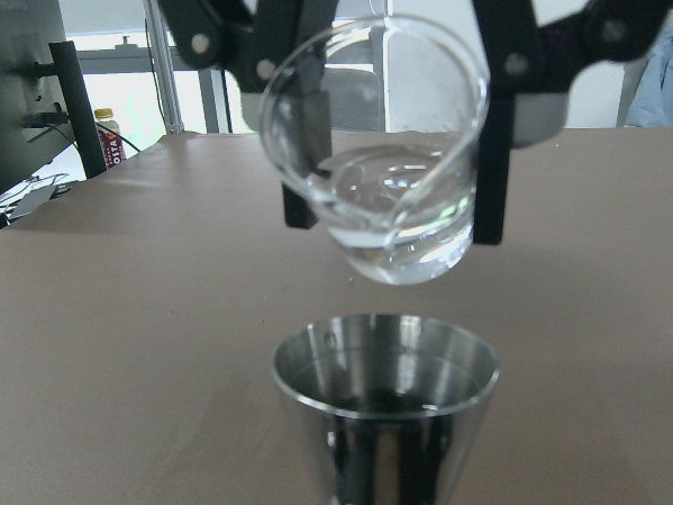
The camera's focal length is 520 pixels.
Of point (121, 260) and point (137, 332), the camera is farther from point (121, 260).
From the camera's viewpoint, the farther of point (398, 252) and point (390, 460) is point (398, 252).
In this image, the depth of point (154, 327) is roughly 49.3 cm.
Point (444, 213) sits 13.6 cm from the camera.
